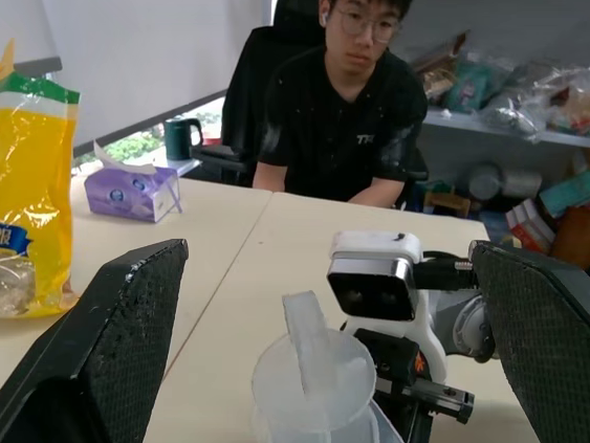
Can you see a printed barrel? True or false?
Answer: False
I want to know how far the spot at column 550, row 211 is from the person near column 358, row 106. Use centimeters. Digits only.
Answer: 90.2
